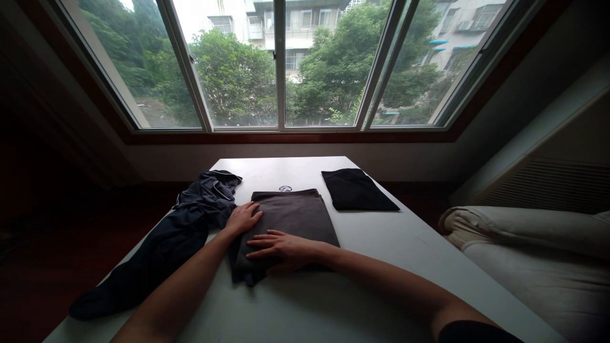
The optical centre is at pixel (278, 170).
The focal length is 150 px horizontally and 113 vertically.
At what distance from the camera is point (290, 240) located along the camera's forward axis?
14.78 inches

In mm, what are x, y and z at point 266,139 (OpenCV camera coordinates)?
(-116, -411, 1488)

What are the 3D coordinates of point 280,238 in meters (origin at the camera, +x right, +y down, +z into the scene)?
(0.005, 0.240, 0.398)

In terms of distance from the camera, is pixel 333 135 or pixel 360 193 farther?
pixel 333 135

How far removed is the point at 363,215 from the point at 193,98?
5.177ft

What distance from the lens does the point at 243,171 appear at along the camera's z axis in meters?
0.887

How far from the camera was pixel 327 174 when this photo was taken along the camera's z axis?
0.807 metres

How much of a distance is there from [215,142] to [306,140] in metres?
0.962

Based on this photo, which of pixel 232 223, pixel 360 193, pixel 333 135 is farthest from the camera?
pixel 333 135

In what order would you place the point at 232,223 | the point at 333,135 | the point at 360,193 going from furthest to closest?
the point at 333,135 > the point at 360,193 > the point at 232,223

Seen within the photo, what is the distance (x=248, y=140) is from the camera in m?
1.494

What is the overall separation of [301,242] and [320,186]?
403 mm

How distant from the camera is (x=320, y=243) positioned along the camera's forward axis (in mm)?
358

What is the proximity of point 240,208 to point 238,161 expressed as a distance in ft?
2.034

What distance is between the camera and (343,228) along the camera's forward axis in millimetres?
472

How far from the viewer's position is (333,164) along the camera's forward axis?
929 millimetres

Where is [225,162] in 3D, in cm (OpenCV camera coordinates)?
(-38.0, -7.9, 106.0)

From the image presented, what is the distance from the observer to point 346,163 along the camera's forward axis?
0.943 metres

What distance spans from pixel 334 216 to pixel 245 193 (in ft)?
1.285

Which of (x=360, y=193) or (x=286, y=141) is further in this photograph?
(x=286, y=141)

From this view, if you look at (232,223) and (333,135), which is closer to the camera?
(232,223)

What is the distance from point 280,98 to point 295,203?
3.815 feet

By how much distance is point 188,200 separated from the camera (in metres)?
0.589
